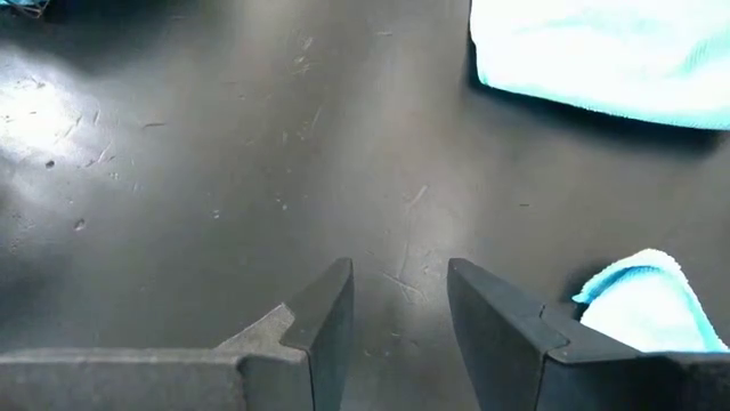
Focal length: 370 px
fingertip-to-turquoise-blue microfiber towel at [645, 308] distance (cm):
14.4
